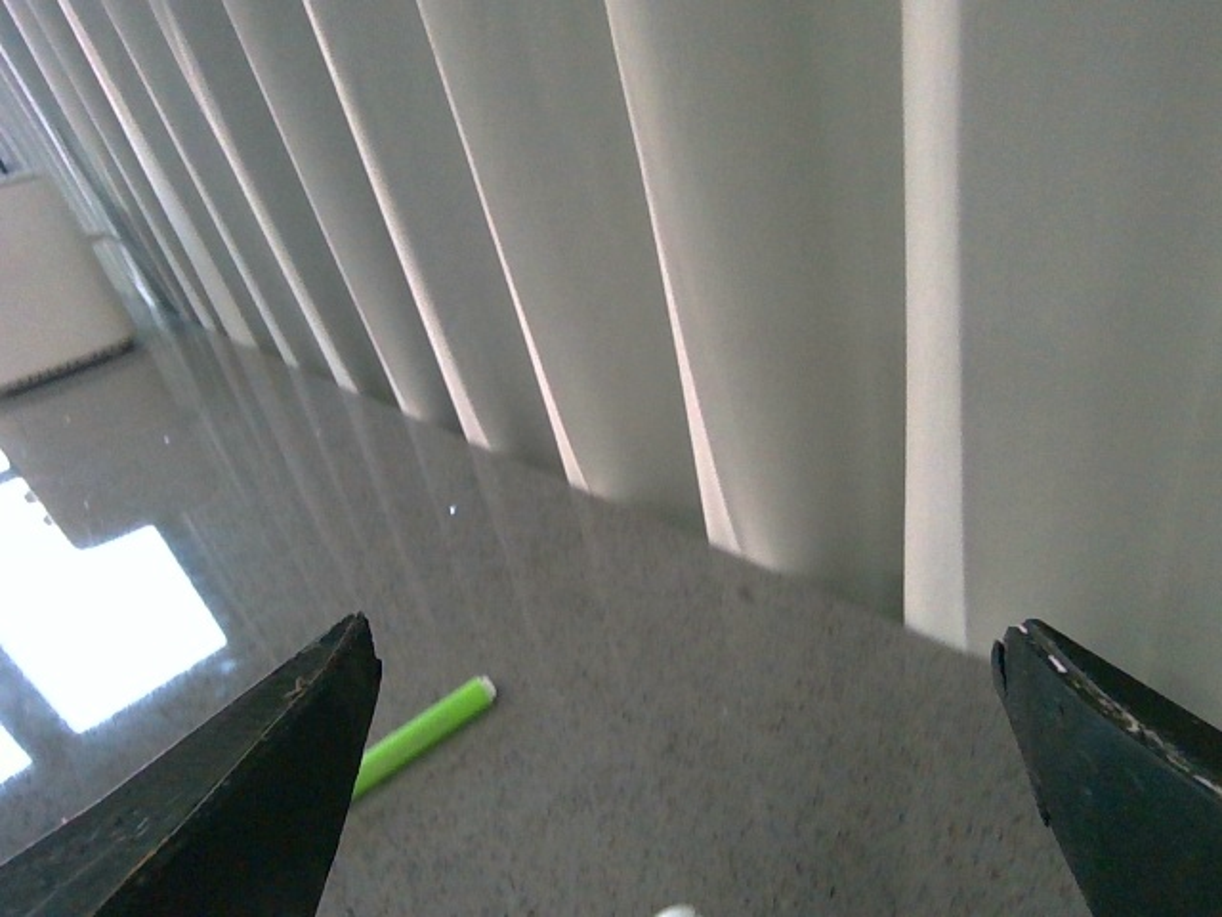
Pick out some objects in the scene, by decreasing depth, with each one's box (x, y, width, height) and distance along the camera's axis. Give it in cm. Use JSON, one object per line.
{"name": "green marker", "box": [351, 676, 145, 126], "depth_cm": 41.3}
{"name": "white vertical blind", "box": [0, 0, 1222, 707], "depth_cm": 29.7}

